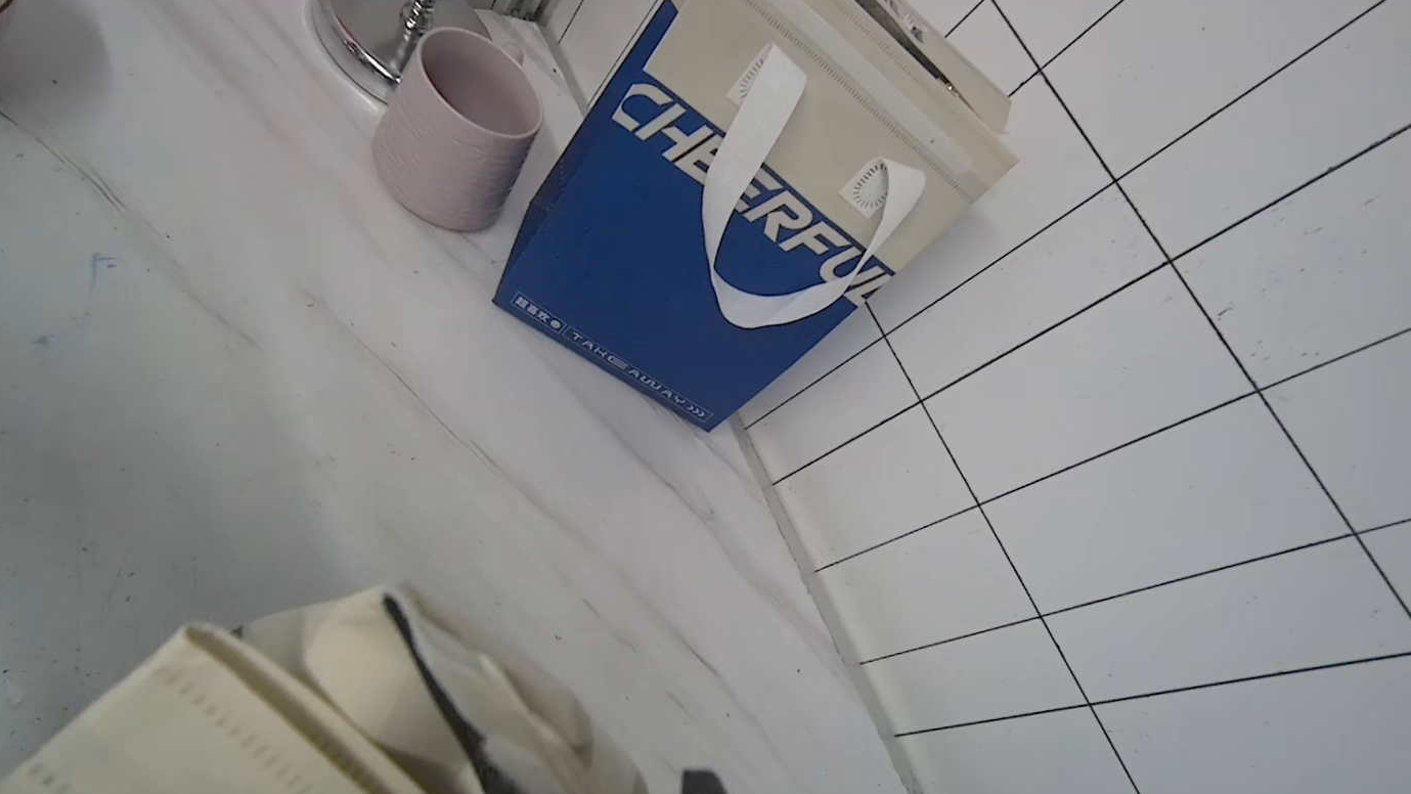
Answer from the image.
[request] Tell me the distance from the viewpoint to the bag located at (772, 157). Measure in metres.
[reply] The camera is separated from the bag located at (772, 157) by 0.38 metres.
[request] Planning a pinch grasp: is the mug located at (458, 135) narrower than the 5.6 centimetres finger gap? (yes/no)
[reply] No
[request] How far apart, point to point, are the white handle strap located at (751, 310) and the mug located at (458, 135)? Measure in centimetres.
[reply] The distance separating the white handle strap located at (751, 310) and the mug located at (458, 135) is roughly 22 centimetres.
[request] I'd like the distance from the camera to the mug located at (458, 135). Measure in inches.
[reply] The distance between the lens and the mug located at (458, 135) is 17 inches.
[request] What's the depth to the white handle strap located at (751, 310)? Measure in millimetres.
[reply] From the viewpoint of this photo, the white handle strap located at (751, 310) is 445 millimetres away.
